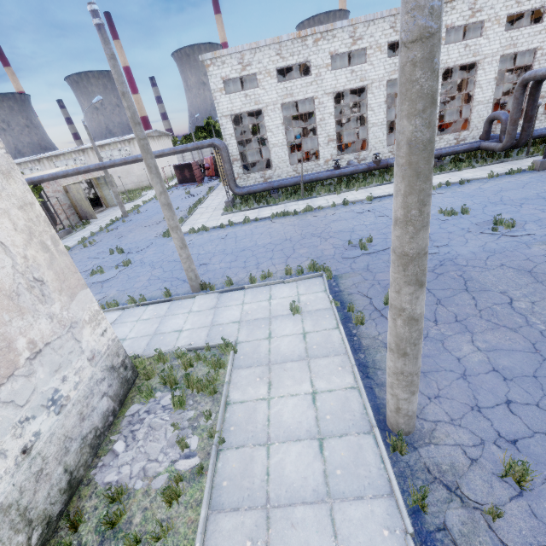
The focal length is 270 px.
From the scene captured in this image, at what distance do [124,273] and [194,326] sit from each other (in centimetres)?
771

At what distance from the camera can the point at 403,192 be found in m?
3.04

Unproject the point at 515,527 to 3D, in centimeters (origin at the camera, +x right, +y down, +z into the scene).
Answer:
(327, 343, 368)

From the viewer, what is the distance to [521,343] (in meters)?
6.20

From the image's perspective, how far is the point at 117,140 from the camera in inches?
1718

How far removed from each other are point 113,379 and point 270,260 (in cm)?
768

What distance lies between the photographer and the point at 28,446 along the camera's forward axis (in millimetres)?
4473

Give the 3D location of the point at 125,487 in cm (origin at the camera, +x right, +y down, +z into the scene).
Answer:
(-273, 398, 507)

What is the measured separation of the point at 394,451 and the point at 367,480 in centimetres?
70

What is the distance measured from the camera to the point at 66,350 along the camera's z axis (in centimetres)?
547

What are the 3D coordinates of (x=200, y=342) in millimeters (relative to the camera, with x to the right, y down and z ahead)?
(-2201, 2123, 8336)

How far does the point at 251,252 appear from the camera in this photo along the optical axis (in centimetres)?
1386

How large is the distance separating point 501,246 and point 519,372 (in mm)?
6215

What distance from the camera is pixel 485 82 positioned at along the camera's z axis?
2291 cm

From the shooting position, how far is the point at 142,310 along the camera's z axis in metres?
10.7

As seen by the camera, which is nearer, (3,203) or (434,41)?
(434,41)

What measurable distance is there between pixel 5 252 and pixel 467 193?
19469 mm

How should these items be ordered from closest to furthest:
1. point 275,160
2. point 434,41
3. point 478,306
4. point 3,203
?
point 434,41, point 3,203, point 478,306, point 275,160

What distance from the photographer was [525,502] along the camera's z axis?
389cm

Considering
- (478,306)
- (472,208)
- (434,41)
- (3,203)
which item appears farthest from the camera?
(472,208)

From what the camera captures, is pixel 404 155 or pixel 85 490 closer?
pixel 404 155

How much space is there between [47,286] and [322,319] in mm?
6660

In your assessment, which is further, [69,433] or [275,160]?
[275,160]
